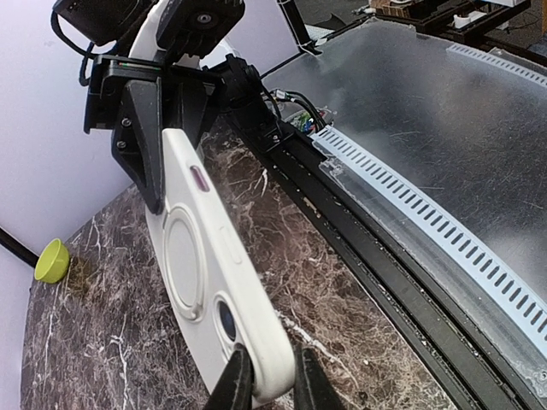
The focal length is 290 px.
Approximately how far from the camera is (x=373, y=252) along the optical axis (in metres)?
0.303

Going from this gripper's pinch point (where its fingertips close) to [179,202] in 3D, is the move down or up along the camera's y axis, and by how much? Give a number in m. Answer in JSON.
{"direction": "up", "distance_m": 0.056}

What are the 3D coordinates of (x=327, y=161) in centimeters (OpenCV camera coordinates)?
(8.8, -6.4, 41.3)

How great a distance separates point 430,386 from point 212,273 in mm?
225

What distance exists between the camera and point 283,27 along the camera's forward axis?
0.657m

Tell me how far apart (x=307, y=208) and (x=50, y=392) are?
1.835 feet

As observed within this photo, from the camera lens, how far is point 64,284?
535 mm

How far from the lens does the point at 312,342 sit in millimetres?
270

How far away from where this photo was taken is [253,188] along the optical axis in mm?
453

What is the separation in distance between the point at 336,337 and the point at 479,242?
0.585ft

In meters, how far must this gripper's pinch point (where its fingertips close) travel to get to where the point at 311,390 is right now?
0.029

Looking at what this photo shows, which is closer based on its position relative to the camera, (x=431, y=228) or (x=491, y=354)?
(x=491, y=354)

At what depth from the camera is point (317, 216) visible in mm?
371

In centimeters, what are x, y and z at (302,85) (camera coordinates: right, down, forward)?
(7.6, -25.7, 59.1)

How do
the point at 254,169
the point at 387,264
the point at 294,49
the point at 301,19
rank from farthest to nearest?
the point at 294,49, the point at 301,19, the point at 254,169, the point at 387,264

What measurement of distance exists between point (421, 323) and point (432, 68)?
0.460 metres

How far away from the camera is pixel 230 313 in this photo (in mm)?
100

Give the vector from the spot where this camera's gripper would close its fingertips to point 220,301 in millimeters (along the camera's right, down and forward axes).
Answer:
(-20, -18, 14)

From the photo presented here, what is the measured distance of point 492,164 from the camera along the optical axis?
289mm

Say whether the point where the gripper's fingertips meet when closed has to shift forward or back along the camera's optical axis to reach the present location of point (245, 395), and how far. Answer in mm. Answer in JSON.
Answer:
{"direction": "back", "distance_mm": 23}

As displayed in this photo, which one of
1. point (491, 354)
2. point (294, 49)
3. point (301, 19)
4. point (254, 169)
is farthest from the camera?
point (294, 49)

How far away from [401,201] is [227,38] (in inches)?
22.00

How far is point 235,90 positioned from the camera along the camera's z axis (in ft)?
1.483

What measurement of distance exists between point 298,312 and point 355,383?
9.9 cm

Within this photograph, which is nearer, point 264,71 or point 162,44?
point 162,44

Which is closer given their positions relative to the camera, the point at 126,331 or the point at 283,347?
the point at 283,347

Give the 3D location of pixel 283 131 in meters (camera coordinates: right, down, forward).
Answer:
(0.029, -0.131, 0.501)
